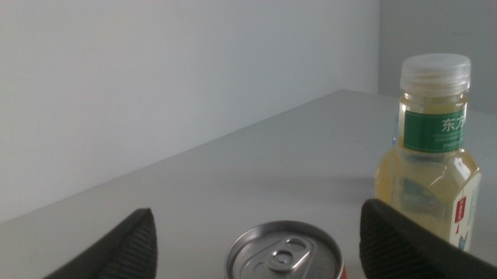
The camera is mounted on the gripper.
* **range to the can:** 16.7 centimeters.
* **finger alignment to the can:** 1.3 centimeters right, then 3.7 centimeters down.
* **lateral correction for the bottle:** Right.
